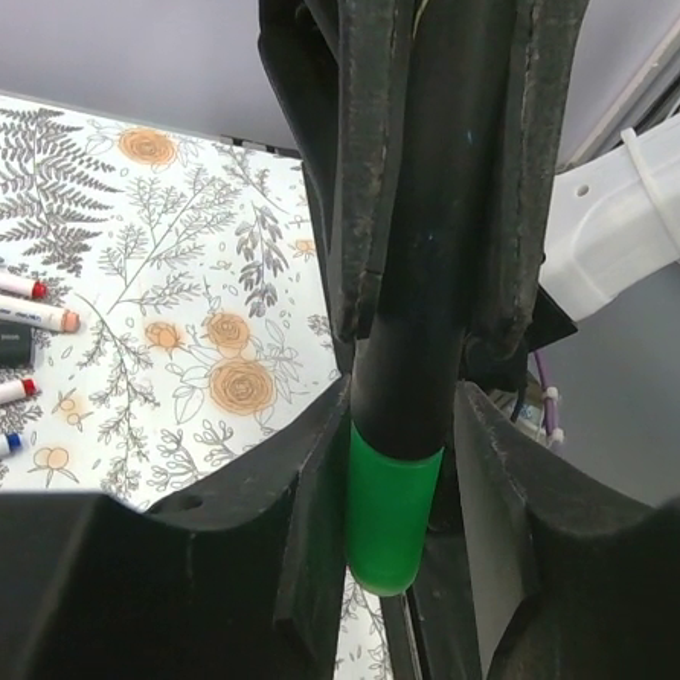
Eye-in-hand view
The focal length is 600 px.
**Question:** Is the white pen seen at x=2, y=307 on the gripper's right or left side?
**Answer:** Left

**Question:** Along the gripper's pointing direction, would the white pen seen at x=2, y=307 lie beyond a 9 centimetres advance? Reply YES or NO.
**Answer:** YES

